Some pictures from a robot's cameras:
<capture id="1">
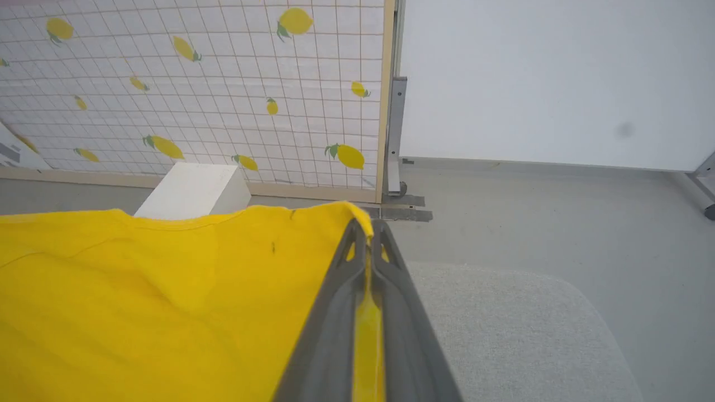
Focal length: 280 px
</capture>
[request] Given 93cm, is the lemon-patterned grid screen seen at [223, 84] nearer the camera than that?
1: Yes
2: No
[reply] 1
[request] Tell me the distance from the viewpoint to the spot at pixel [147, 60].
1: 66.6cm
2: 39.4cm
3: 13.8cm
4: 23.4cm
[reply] 1
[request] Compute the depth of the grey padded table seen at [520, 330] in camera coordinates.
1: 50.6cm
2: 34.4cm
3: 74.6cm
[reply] 2
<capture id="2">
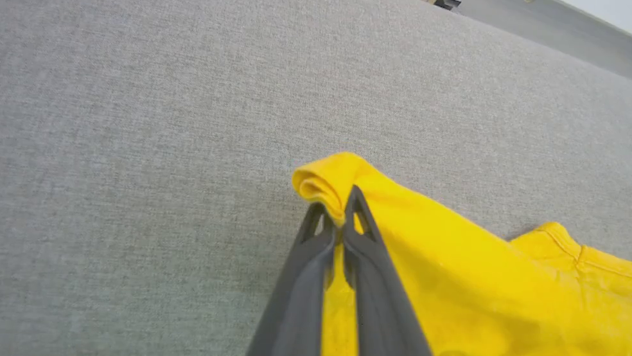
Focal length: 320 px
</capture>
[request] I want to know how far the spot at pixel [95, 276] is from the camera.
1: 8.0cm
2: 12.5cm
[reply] 2
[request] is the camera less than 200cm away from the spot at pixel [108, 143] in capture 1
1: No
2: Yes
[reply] 2
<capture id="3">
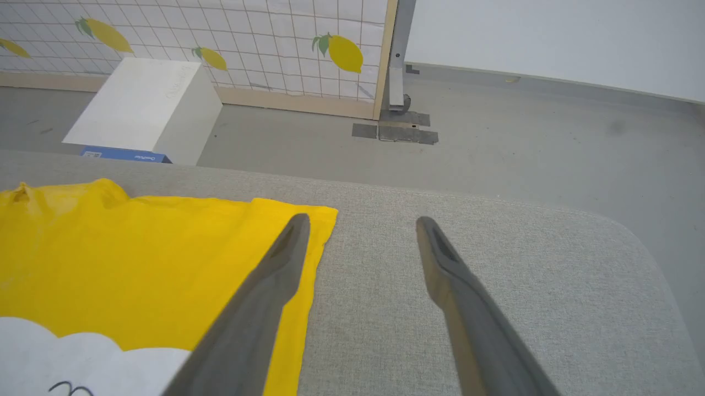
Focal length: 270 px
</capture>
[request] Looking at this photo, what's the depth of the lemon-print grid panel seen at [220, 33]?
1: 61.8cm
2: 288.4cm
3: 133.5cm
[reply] 1
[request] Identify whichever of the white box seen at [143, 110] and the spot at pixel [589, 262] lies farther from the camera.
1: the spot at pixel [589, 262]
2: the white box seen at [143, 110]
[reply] 2
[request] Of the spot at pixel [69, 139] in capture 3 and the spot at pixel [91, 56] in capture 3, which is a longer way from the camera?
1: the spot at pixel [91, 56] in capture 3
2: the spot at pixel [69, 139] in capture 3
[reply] 1
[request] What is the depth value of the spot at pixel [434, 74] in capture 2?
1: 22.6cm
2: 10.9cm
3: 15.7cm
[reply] 1
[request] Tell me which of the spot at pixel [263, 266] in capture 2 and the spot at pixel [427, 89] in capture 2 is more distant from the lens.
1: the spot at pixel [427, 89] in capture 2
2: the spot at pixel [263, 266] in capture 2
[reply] 1
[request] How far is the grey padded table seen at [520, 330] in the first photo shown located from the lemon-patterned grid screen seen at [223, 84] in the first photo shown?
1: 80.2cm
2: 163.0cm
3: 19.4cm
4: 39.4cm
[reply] 1
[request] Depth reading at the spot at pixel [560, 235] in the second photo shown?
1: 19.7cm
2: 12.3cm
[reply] 1
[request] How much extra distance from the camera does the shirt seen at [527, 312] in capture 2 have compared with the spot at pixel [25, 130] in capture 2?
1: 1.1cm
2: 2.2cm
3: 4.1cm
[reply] 2
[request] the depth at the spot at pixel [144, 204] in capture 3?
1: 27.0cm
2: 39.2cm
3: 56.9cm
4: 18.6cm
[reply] 1
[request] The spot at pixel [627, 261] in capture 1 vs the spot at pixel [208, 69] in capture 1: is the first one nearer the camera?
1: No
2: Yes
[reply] 1
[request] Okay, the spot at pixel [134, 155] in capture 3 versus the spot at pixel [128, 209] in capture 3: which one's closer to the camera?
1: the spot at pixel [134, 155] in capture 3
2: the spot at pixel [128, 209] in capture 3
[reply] 2
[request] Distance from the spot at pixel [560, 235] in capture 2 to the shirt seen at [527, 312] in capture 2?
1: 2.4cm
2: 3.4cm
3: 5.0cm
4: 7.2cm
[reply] 4
